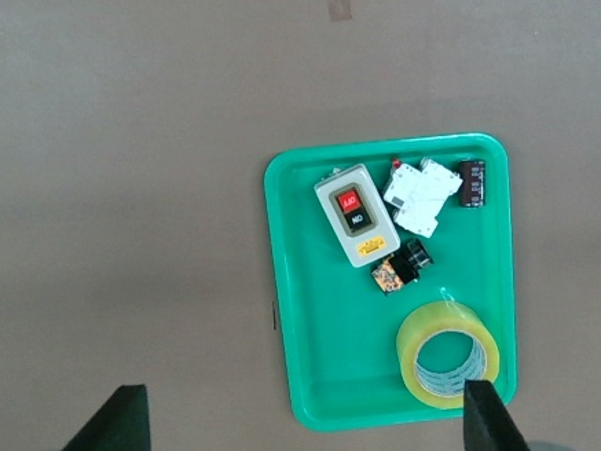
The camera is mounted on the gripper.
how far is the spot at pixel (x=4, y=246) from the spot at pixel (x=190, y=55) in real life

30.9 centimetres

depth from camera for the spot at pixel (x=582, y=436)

66.3 centimetres

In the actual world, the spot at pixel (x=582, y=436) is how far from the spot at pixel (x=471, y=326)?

24.5 centimetres

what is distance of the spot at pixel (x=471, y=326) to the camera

58.1 centimetres

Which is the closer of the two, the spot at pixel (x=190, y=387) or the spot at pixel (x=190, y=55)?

The spot at pixel (x=190, y=55)

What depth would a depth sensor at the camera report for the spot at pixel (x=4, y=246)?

63.9 centimetres

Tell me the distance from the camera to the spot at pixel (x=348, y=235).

56.6 centimetres

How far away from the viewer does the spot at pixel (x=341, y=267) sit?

62.4 centimetres

